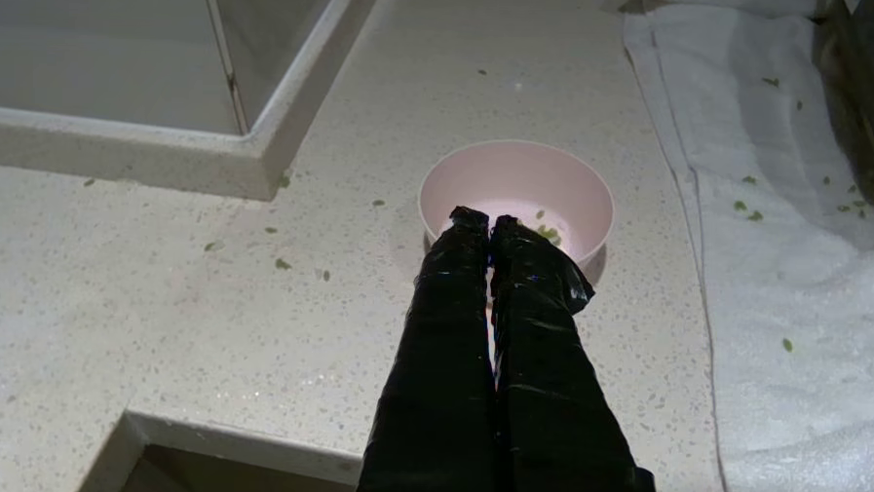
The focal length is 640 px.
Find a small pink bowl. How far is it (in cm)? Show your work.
Location: (518, 178)
Edge pixels: (424, 181), (614, 216)
Apparent size = √((614 − 424)² + (216 − 181)²) = 193 px
Physical size ≈ 11.9 cm
Distance = focal length × physical size / apparent size = 640 × 11.9 / 193 = 39.5 cm
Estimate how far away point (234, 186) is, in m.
0.447
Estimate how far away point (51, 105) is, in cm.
44.2
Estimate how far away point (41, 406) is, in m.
0.347
